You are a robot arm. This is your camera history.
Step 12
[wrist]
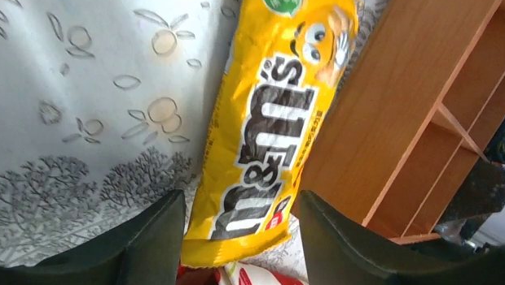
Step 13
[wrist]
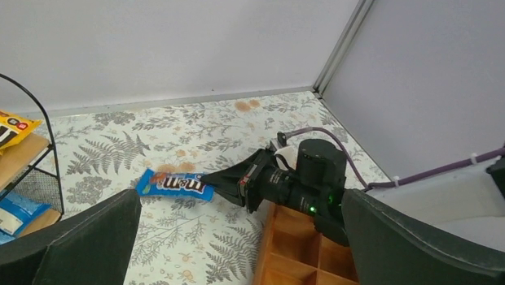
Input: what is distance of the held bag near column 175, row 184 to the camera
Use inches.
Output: 23.3 in
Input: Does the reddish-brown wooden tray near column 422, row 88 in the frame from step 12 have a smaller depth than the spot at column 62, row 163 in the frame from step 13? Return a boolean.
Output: True
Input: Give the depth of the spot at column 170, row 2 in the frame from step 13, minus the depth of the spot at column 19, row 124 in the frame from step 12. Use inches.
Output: 21.6 in
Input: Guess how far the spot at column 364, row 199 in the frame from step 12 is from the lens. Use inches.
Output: 7.0 in
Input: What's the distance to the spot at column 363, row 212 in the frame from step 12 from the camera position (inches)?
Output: 7.0 in
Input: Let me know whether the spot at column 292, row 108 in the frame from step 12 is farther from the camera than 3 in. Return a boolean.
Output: True
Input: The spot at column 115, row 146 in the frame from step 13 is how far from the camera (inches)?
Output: 25.8 in
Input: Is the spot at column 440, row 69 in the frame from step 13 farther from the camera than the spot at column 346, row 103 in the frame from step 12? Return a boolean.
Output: True
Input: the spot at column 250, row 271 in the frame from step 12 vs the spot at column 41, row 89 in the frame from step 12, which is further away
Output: The spot at column 250, row 271 in the frame from step 12
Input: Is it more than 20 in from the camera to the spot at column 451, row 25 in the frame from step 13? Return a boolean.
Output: True
